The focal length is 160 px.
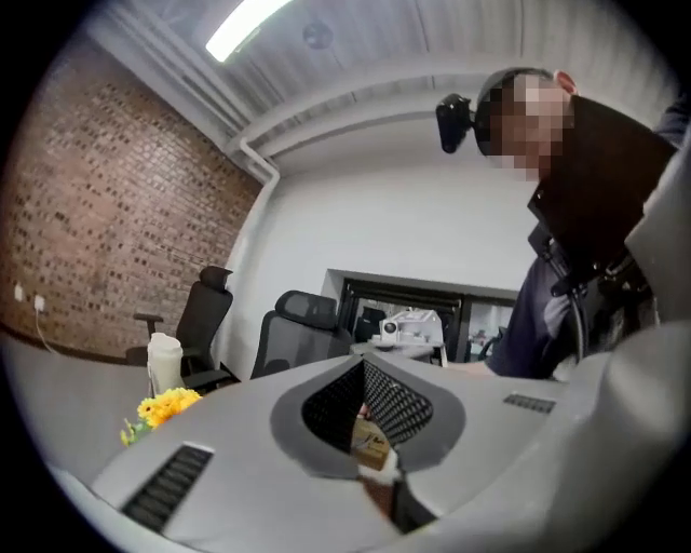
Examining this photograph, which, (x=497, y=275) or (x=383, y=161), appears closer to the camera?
(x=497, y=275)

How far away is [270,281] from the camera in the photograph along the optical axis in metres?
1.355

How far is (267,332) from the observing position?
81.5 cm

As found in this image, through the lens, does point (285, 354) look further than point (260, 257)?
No

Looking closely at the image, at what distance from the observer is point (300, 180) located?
1.738 m

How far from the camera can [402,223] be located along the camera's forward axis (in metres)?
1.055

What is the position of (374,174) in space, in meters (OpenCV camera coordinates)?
(0.119, -0.834, 1.313)

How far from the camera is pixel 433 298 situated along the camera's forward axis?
3.418 ft

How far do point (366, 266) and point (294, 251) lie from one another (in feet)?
2.303

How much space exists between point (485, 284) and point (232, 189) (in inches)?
97.06

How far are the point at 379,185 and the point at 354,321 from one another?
45.03 inches

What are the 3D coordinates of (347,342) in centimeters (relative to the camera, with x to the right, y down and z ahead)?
(-6.6, 36.9, 76.8)

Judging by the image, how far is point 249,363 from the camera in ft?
3.887

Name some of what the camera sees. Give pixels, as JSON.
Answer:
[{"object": "jug", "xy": [165, 364]}, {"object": "flowers", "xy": [163, 407]}]

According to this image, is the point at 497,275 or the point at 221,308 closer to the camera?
the point at 497,275

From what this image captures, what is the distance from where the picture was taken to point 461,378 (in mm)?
68

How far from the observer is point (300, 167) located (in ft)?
5.811

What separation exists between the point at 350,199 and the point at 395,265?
0.722 m
